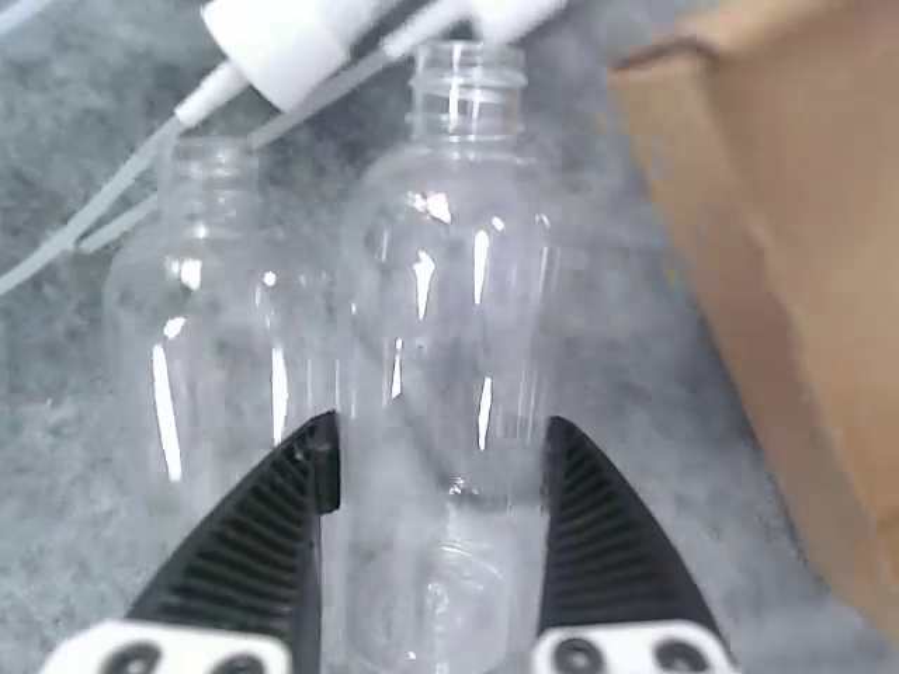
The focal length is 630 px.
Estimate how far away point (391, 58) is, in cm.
14.7
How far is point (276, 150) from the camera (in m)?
0.15
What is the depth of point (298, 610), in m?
0.09
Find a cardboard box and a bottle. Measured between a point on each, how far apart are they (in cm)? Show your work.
Cardboard box: at (760, 111), depth ≈ 15.2 cm
Bottle: at (219, 368), depth ≈ 16.4 cm
Gap across the image ≈ 14.8 cm
Depth gap = 16.4 - 15.2 = 1.2 cm
Total distance = sqrt(gap across the image^2 + depth gap^2) = sqrt(14.8^2 + 1.2^2) = 14.8 cm
